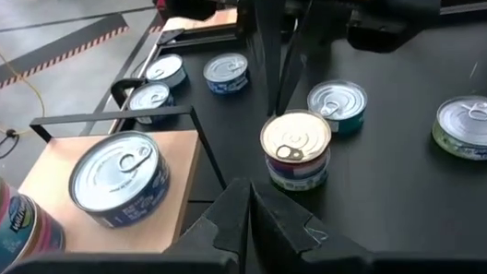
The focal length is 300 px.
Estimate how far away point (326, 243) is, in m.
0.061
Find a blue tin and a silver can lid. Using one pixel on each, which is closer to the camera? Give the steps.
Blue tin: pixel (119, 183), depth: about 25.4 cm
Silver can lid: pixel (475, 117), depth: about 37.6 cm
Comparison: 25.4 < 37.6
Answer: blue tin
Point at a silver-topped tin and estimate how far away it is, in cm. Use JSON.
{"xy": [151, 97], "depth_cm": 56.9}
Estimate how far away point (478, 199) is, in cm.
34.3
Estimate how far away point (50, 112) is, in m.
2.195
